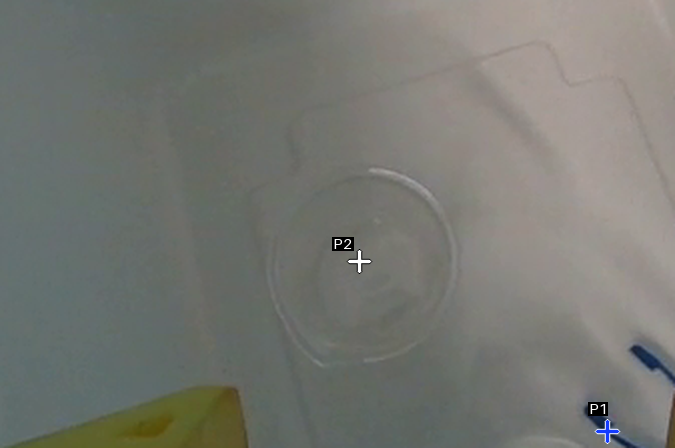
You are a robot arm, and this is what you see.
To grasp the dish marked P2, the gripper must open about 6.1 cm.
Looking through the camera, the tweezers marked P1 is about 24.6 cm away.
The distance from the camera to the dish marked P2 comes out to 26.0 cm.
